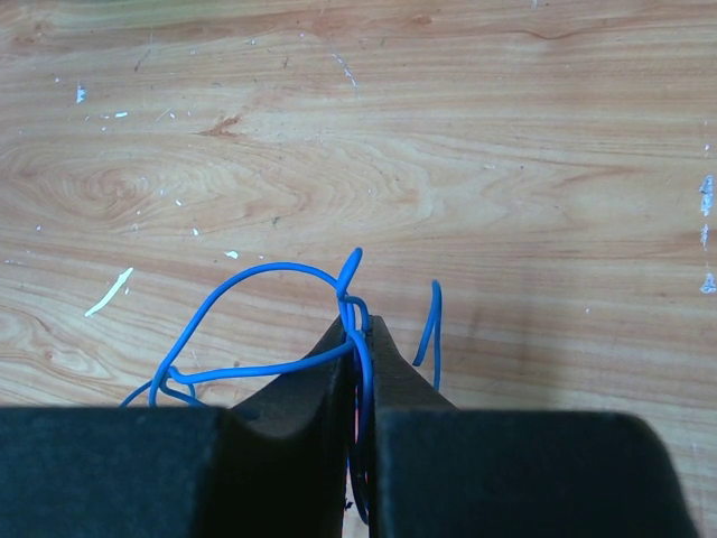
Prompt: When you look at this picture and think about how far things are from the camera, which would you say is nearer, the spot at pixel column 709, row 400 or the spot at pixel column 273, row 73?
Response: The spot at pixel column 709, row 400.

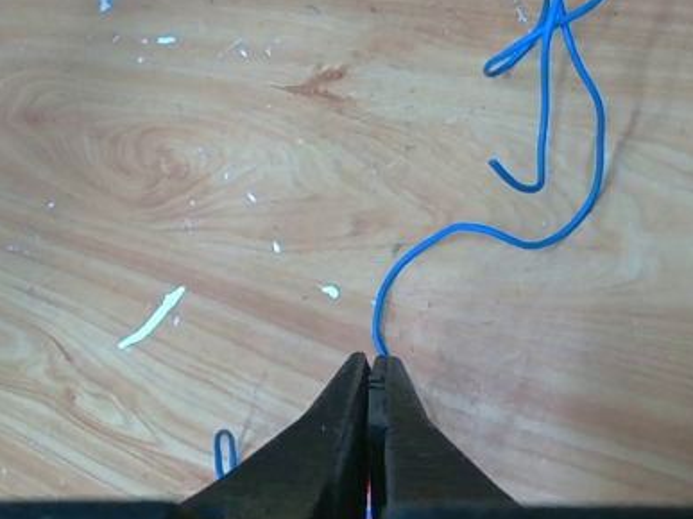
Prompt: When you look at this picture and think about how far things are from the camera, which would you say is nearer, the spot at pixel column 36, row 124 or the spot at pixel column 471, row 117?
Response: The spot at pixel column 471, row 117.

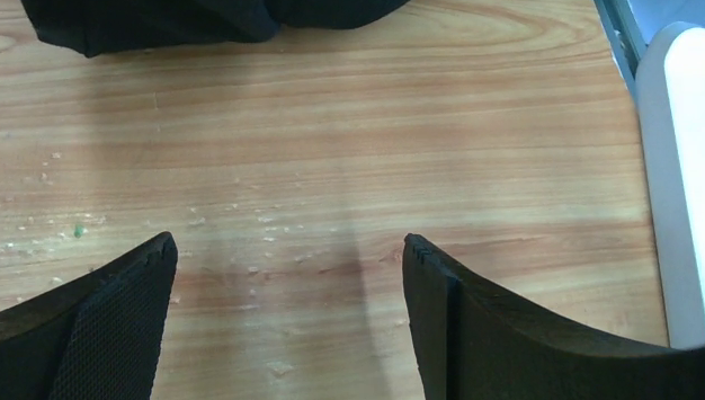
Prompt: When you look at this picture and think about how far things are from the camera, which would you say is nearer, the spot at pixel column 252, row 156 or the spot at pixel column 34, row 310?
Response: The spot at pixel column 34, row 310.

